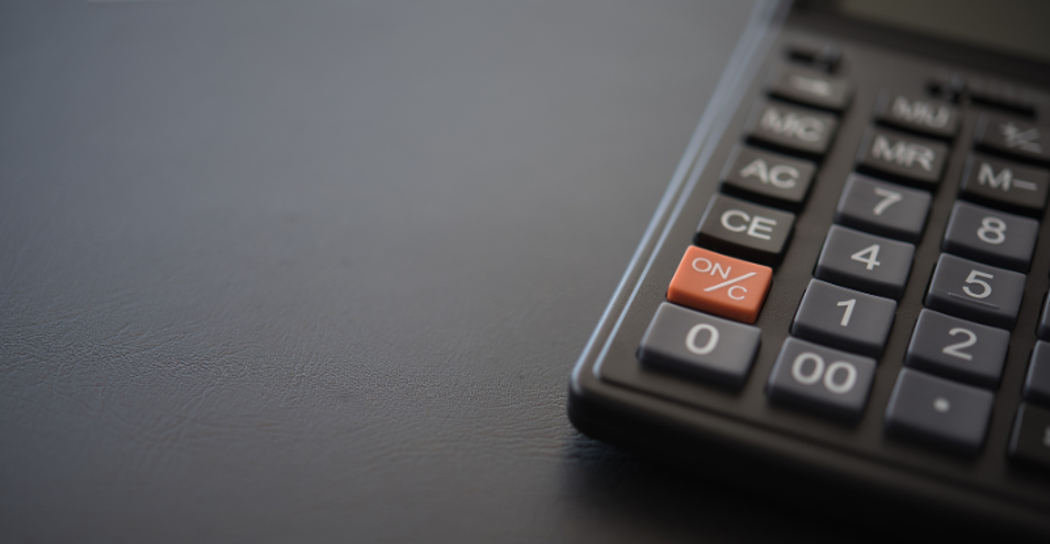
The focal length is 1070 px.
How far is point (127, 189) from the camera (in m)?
0.173
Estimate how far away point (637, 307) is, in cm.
14.3
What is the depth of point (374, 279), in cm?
16.1
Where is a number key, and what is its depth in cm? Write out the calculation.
Location: (700, 345)
Edge pixels: (646, 334), (754, 357)
Size in the image = sqrt((754 - 646)^2 + (357 - 334)^2) = 110 px
Real size ≈ 1.4 cm
Depth = focal length * real size / size in the image = 1070 * 1.4 / 110 = 13.6 cm
